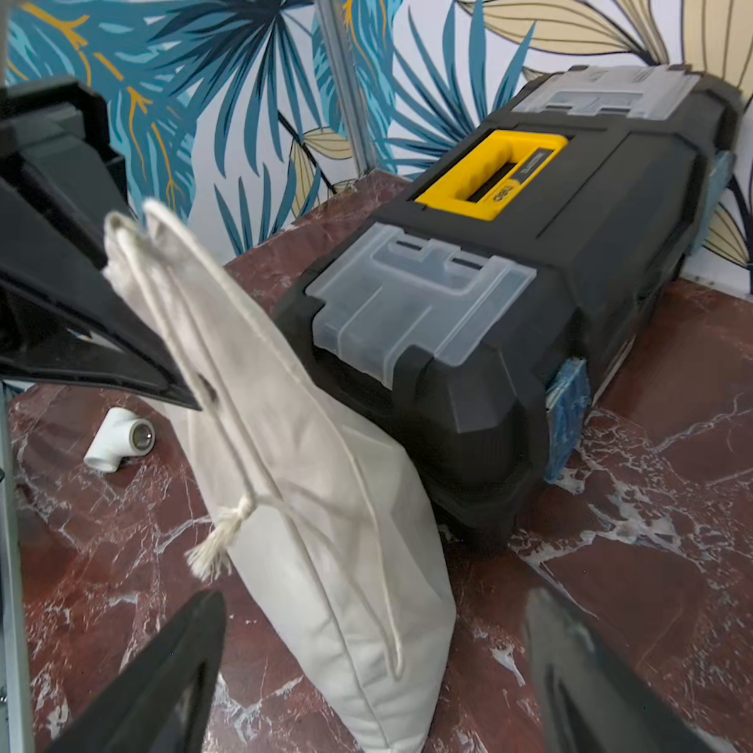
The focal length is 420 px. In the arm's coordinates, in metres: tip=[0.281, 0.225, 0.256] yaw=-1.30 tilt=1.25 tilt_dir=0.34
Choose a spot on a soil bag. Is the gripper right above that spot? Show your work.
Soil bag: at (302, 469)
Where the gripper would land: (449, 743)
Offset right in the picture: about -0.027 m
Offset up in the picture: about 0.044 m
Picture right, in the arm's axes = (cos(yaw), sin(yaw)) = (cos(-1.30), sin(-1.30)) = (0.267, -0.964)
Picture up, in the arm's axes = (-sin(yaw), cos(yaw)) = (0.964, 0.267)
Move = offset right * picture right + offset up * picture up = -0.027 * (0.267, -0.964) + 0.044 * (0.964, 0.267) = (0.035, 0.038) m
Goal = tip + move = (0.281, 0.225) + (0.035, 0.038) = (0.316, 0.263) m
Distance to move = sqrt(0.035^2 + 0.038^2) = 0.052 m
Lined up (within 0.02 m)? 0.052 >= 0.02, so no
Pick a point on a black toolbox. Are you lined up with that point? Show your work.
Black toolbox: at (529, 261)
Where the gripper would land: (449, 743)
Offset right in the picture: about 0.083 m
Offset up in the picture: about 0.196 m
Picture right, in the arm's axes = (cos(yaw), sin(yaw)) = (cos(-1.30), sin(-1.30)) = (0.267, -0.964)
Picture up, in the arm's axes = (-sin(yaw), cos(yaw)) = (0.964, 0.267)
Move = offset right * picture right + offset up * picture up = 0.083 * (0.267, -0.964) + 0.196 * (0.964, 0.267) = (0.211, -0.028) m
Goal = tip + move = (0.281, 0.225) + (0.211, -0.028) = (0.492, 0.197) m
Distance to move = sqrt(0.211^2 + (-0.028)^2) = 0.213 m
Lined up (within 0.02 m)? 0.213 >= 0.02, so no
